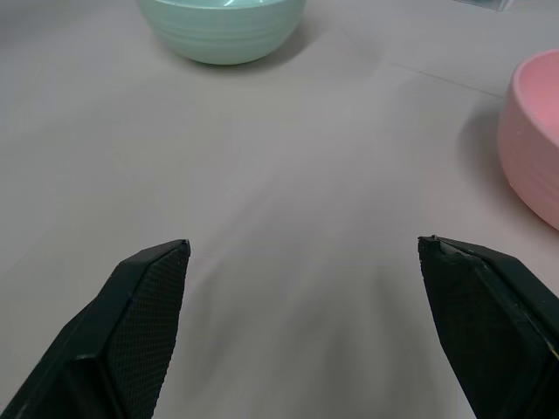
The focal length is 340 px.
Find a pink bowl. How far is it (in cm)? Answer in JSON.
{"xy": [534, 135], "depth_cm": 15.1}
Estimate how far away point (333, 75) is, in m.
0.270
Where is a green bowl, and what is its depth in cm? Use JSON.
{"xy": [222, 26], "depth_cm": 21.6}
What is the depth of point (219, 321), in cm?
14.0
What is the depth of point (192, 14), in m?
0.210
